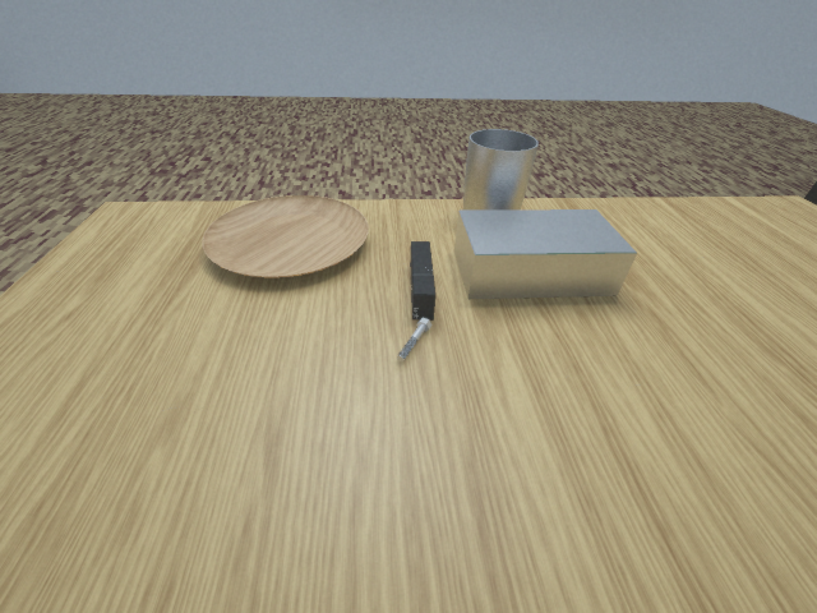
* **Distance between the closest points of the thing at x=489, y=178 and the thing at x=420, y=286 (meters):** 0.09 meters
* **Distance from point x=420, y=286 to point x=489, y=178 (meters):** 0.15 meters
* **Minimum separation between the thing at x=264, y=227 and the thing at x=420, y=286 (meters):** 0.05 meters
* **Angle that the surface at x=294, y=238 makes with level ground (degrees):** 0°
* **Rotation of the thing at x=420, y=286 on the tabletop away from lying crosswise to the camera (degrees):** 89°
